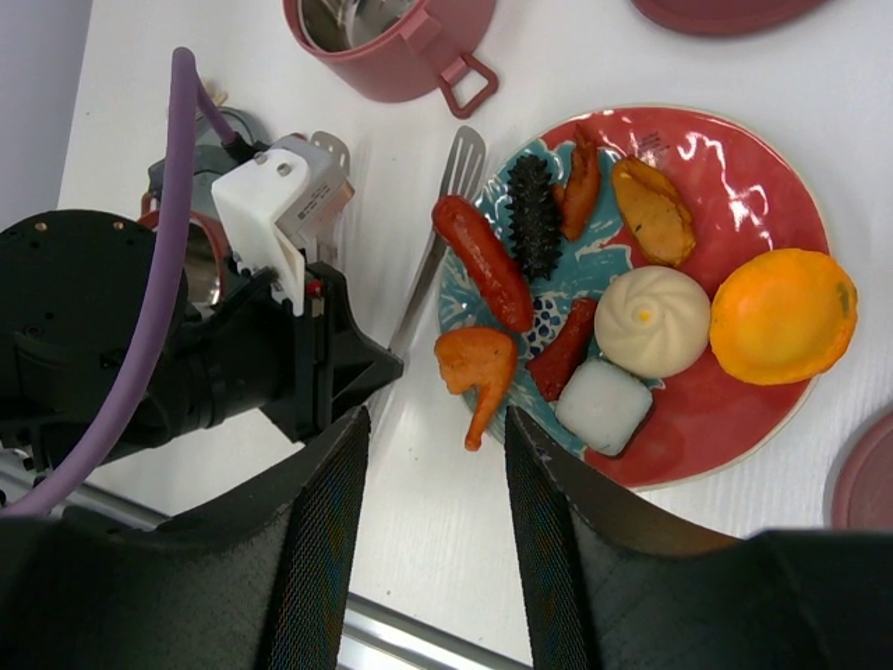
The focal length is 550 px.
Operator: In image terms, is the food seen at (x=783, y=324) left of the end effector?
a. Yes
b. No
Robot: b
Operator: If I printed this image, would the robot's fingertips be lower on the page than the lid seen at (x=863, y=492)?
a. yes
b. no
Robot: b
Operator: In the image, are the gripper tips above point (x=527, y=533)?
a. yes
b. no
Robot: a
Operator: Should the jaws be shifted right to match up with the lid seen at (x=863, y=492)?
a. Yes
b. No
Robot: a
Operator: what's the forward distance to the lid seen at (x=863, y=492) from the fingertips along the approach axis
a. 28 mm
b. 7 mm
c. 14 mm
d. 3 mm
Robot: a
